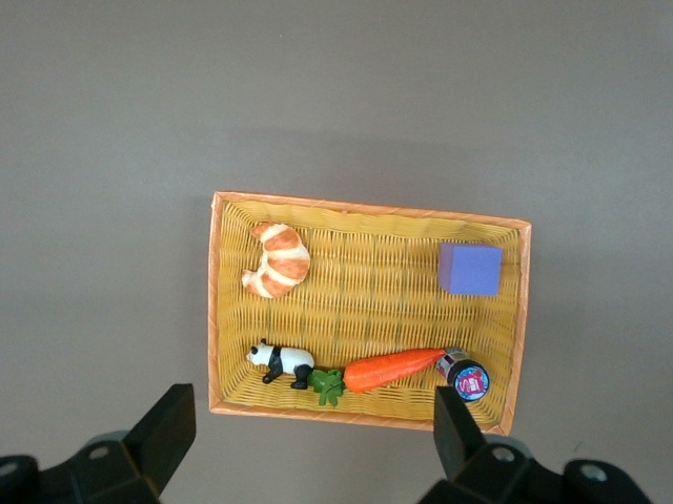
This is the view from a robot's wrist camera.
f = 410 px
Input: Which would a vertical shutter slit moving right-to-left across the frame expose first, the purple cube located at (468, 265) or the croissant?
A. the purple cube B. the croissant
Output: A
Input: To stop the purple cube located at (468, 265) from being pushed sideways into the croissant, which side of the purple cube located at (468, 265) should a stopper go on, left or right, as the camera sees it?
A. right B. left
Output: B
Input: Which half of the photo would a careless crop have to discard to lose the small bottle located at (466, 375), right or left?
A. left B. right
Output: B
